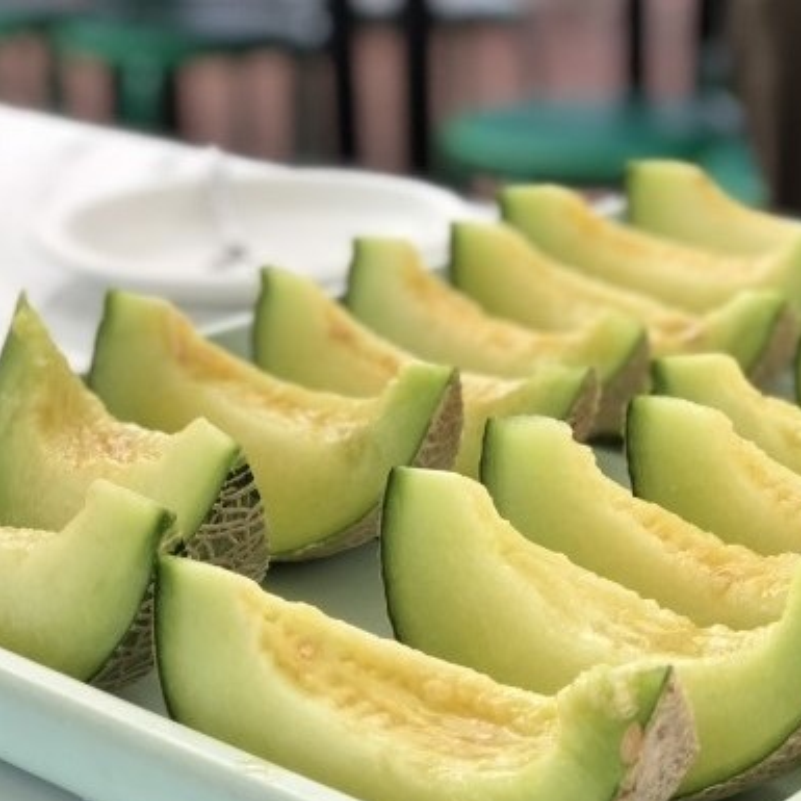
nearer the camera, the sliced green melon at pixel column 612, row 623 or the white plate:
the sliced green melon
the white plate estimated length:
7.6 inches
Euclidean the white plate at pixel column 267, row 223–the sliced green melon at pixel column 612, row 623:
22.5 inches
